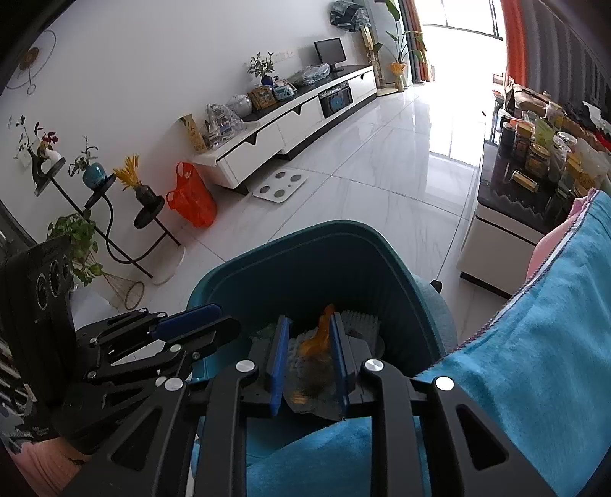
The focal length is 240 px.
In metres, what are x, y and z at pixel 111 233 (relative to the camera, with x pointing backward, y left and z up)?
(-0.976, 1.115, 0.181)

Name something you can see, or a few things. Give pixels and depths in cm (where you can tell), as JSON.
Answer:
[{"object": "blue towel", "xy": [535, 363]}, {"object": "orange bag", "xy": [192, 200], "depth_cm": 114.0}]

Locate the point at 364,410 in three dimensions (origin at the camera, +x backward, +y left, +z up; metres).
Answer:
(-0.065, -0.019, -0.048)

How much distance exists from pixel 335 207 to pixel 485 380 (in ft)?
3.526

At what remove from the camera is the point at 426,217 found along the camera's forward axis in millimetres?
930

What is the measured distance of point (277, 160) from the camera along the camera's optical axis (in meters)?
1.480

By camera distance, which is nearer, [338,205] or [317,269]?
[317,269]

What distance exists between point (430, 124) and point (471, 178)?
0.735 metres

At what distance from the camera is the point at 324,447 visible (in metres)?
0.078

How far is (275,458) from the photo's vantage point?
0.081 m

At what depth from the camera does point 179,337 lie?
131 millimetres

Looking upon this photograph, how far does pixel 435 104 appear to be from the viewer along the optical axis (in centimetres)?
161.9

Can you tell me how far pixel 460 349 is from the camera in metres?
0.089

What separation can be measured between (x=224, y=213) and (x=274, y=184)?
34.1 cm

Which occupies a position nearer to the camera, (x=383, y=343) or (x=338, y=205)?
(x=383, y=343)

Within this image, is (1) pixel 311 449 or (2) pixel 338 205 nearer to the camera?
(1) pixel 311 449

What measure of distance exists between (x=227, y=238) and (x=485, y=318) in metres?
1.205

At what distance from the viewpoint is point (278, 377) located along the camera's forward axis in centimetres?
7.6
